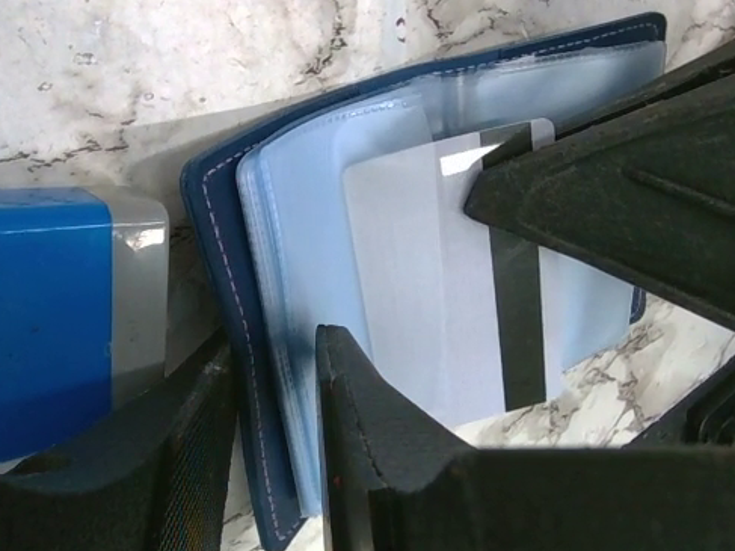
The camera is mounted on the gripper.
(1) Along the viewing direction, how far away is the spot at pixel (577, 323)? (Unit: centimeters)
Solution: 20.2
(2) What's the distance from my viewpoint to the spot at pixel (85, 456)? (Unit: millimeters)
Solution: 73
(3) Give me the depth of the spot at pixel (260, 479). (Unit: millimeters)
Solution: 150
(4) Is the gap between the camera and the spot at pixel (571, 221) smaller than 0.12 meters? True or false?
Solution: False
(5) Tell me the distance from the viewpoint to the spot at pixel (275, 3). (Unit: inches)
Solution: 5.3
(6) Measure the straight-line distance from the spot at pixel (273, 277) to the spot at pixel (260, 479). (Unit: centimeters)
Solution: 4.9
